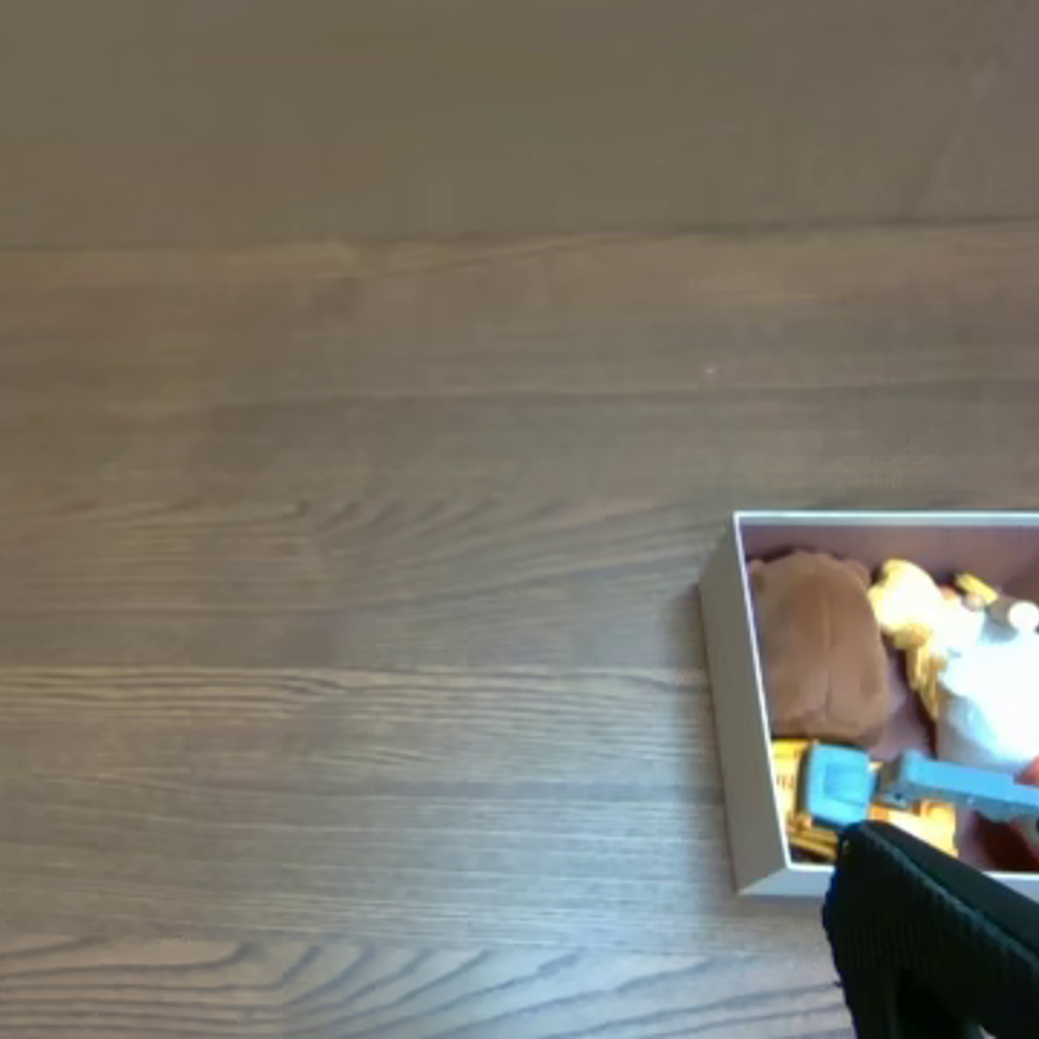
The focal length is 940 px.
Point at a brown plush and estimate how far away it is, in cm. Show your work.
Location: (821, 639)
Opposite edges: (809, 554), (835, 739)
Size in pixels = sqrt((835 - 809)^2 + (739 - 554)^2) = 187 px
Physical size: about 10.0 cm
Distance from the camera = focal length * physical size / size in pixels = 940 * 10.0 / 187 = 50.3 cm
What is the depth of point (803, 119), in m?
0.653
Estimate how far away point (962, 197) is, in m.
0.711
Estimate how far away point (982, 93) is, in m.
0.632
